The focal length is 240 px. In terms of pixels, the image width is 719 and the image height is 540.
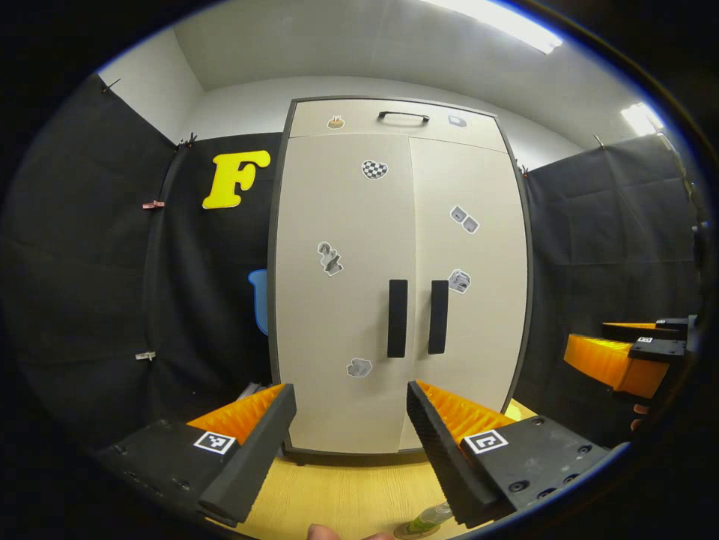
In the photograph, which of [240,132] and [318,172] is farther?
[240,132]

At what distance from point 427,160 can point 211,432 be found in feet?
1.71

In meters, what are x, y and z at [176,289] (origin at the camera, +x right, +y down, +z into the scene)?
(-0.782, 0.093, 0.805)

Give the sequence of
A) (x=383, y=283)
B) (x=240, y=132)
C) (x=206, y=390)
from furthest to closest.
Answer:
(x=240, y=132) > (x=206, y=390) > (x=383, y=283)

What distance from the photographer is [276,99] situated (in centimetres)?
103.4

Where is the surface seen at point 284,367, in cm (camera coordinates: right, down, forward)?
(-14.0, 21.0, 40.4)

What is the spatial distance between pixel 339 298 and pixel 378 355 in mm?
136

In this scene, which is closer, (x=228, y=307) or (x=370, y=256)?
(x=370, y=256)

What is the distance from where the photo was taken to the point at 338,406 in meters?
0.40

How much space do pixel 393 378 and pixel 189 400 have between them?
1.03 m

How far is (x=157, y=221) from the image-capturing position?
2.525 ft

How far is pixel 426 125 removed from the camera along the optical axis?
1.411 ft

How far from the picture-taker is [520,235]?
41.5 centimetres

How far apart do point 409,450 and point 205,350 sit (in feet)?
2.94

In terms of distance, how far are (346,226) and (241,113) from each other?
51.68 inches

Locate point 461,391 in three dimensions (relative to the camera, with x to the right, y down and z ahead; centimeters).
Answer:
(21.2, 27.8, 40.0)

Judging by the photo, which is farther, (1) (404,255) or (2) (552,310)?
(2) (552,310)

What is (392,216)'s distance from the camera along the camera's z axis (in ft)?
1.32

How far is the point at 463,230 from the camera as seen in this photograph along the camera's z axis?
1.348 feet

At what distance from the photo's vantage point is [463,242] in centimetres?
41.0

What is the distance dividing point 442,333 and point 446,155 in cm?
39.0

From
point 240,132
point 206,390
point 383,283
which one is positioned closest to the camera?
point 383,283

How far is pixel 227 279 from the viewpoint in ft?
2.93
